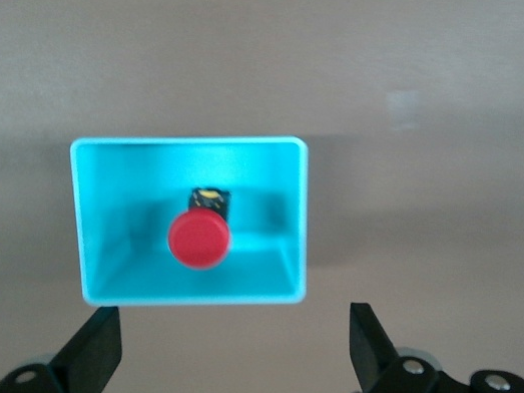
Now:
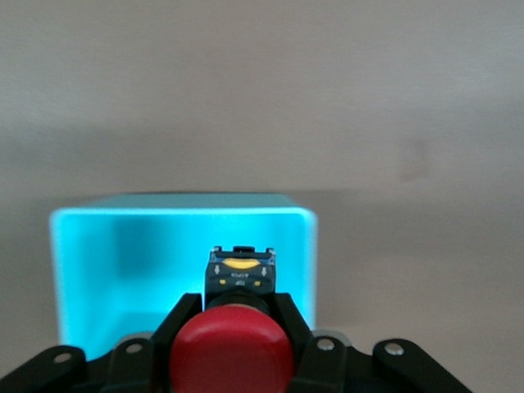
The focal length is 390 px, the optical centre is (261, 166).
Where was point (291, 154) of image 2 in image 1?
[289, 102]
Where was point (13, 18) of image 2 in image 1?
out of view
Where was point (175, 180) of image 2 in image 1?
[181, 126]
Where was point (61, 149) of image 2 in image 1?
[75, 97]
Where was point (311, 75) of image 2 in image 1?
[308, 27]
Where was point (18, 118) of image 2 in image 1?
[36, 67]
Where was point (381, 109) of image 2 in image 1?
[374, 59]
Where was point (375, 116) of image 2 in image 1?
[368, 66]
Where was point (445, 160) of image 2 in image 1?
[434, 109]
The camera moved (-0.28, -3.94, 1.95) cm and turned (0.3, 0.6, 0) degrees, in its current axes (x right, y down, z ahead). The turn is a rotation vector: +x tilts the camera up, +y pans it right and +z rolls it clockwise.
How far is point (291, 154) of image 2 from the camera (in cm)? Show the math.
In image 1: (289, 102)
Lens distortion: small
With the camera's turn undone = (289, 102) rotated by (-0.3, -0.6, 0) degrees = (285, 104)
Shift in y = 104 - 154 = -50 px
Pixels from centre = 104 - 166 = -62 px
Depth = (focal length * move down - pixels from centre * move ahead) / shift = (390 * (-3.94) - (-62) * 1.95) / (-50) = (-1536.6 - (-120.9)) / (-50) = -1415.7 / (-50) = 28.3 cm
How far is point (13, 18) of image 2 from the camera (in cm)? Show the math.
In image 1: out of view, so can't triangulate
Depth by eye ~ 25.9 cm
